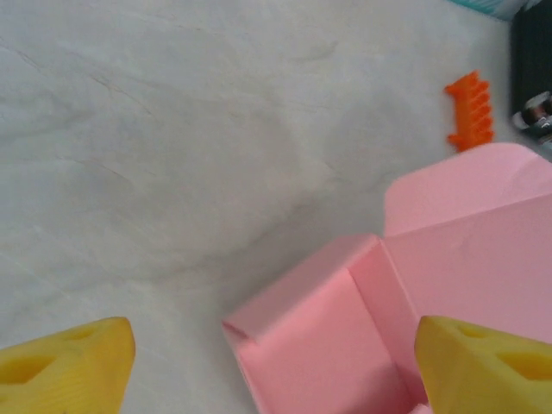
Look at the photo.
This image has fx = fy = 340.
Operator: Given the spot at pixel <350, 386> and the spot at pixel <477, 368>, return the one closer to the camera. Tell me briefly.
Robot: The spot at pixel <477, 368> is nearer the lens.
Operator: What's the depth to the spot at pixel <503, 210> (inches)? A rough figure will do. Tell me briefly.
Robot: 7 inches or so.
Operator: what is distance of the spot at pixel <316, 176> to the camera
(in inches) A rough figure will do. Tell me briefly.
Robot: 11 inches, roughly.
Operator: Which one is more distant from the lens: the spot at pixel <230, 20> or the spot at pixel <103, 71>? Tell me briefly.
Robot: My answer is the spot at pixel <230, 20>.
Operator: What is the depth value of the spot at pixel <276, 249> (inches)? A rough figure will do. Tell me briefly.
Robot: Roughly 10 inches from the viewpoint.
